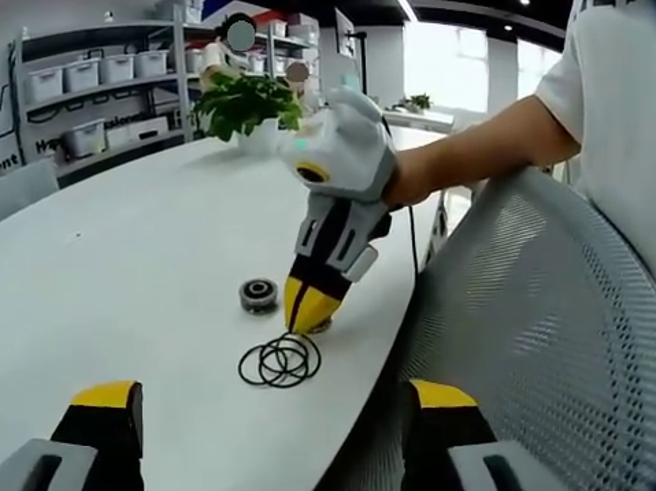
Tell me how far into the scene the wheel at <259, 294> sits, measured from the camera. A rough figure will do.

12 inches

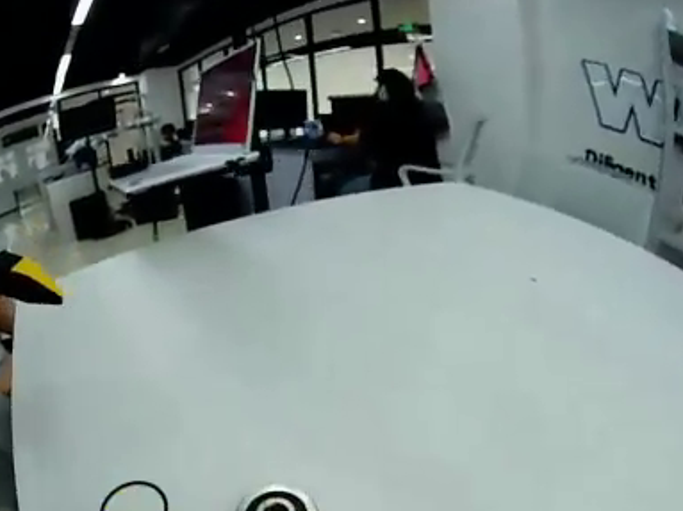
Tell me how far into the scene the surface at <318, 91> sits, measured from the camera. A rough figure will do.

144 inches

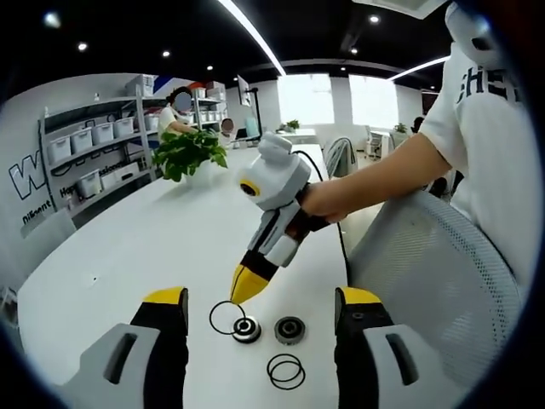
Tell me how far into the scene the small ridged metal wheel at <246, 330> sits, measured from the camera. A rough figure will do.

8 inches

